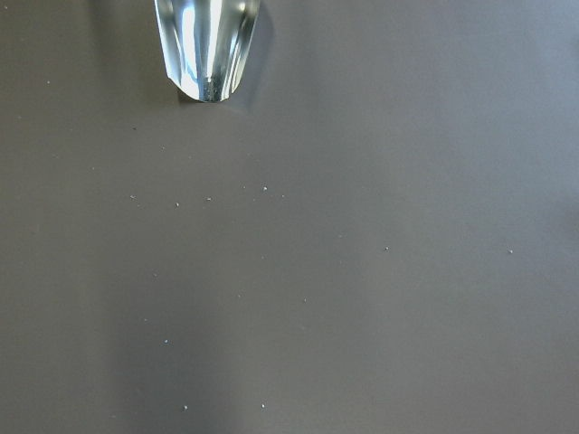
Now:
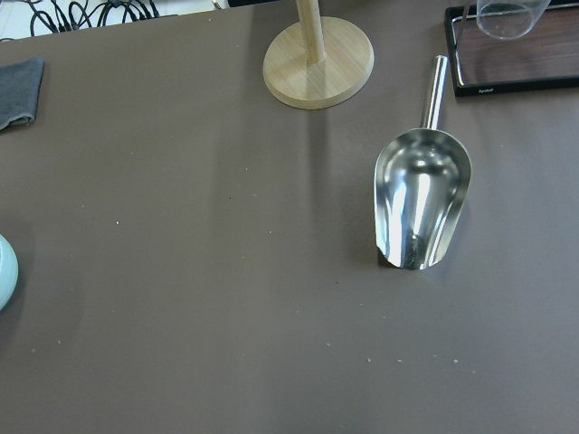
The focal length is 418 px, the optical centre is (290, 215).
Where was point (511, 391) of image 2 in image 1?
[318, 208]
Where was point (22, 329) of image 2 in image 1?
out of view
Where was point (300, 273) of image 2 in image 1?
[92, 125]
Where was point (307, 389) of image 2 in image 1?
[115, 246]
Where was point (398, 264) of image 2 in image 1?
[197, 97]
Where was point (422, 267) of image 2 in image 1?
[222, 97]
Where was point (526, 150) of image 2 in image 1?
out of view
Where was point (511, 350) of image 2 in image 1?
[317, 169]
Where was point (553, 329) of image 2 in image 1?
[356, 142]
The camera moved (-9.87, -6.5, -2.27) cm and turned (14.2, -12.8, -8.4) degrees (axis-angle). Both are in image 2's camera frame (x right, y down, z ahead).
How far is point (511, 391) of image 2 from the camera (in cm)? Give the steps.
Same point in image 1: (318, 208)
Lens distortion: small
With the camera's turn undone = (318, 208) rotated by (-14.2, 12.8, 8.4) degrees = (410, 327)
Disparity in x = 410 - 511 = -101 px
Pixels from centre = 410 - 290 = 120 px
Depth = (focal length × move right - pixels from centre × move ahead) / disparity = (418 × (-9.87) - 120 × (-2.27)) / (-101) = (-4125.66 - (-272.4)) / (-101) = -3853.26 / (-101) = 38.2 cm
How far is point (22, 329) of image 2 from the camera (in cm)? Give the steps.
Same point in image 1: out of view, so can't triangulate
Depth ≈ 49.8 cm
